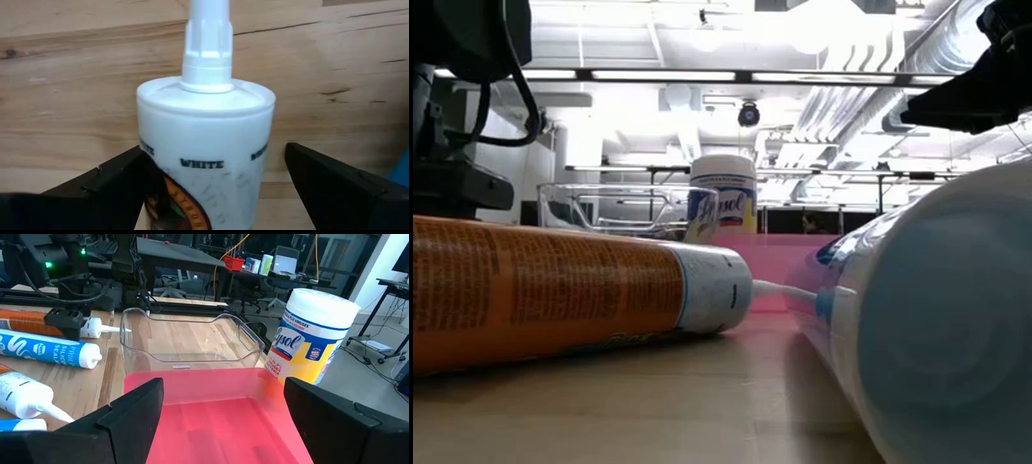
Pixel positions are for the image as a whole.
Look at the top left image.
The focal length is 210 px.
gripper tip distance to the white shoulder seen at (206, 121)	48 mm
